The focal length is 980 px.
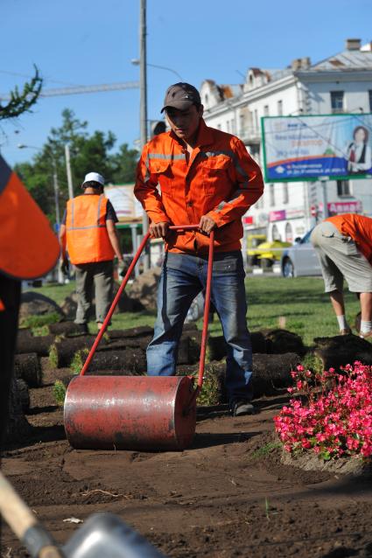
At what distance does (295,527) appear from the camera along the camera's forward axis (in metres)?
3.60

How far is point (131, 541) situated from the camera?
2.06 m

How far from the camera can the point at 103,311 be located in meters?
11.5

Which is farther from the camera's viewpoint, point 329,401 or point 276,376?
point 276,376

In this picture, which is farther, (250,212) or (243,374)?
(250,212)

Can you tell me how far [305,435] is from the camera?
15.9 feet

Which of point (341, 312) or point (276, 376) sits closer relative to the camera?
point (276, 376)

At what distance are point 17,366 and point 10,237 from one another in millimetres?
5452

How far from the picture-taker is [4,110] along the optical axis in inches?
518

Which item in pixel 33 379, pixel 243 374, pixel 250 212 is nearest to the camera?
pixel 243 374

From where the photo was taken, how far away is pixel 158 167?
20.5ft

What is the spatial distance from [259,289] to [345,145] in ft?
49.3

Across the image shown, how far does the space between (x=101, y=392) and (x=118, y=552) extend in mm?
3413

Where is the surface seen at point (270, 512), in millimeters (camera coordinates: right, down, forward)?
(328, 915, 3822)

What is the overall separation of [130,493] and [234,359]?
2280 millimetres

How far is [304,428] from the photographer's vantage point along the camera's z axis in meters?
4.81

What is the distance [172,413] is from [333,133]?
3341 cm

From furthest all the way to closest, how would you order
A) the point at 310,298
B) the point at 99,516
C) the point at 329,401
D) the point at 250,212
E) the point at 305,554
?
the point at 250,212
the point at 310,298
the point at 329,401
the point at 305,554
the point at 99,516

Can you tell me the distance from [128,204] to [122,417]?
44708 millimetres

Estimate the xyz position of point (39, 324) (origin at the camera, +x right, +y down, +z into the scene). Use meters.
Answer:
(-2.34, 0.72, 15.65)

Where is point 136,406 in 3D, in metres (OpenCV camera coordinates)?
(-0.27, 0.70, 5.36)

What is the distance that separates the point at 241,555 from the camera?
329cm

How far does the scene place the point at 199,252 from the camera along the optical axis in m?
6.34
